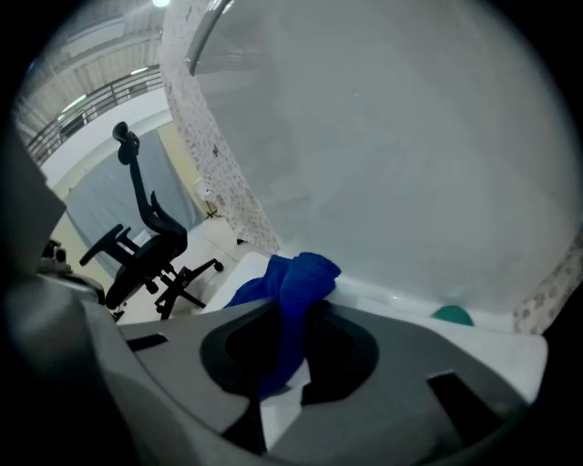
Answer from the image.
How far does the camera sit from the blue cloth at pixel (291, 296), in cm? 8.7 cm or so.
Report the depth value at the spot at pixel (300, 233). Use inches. About 6.1 in from the camera.
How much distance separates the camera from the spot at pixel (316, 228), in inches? About 5.2 in from the camera.
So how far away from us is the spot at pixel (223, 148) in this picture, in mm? Close to 551 mm.
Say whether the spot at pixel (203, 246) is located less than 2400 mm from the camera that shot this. Yes.
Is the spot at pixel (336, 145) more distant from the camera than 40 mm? Yes.
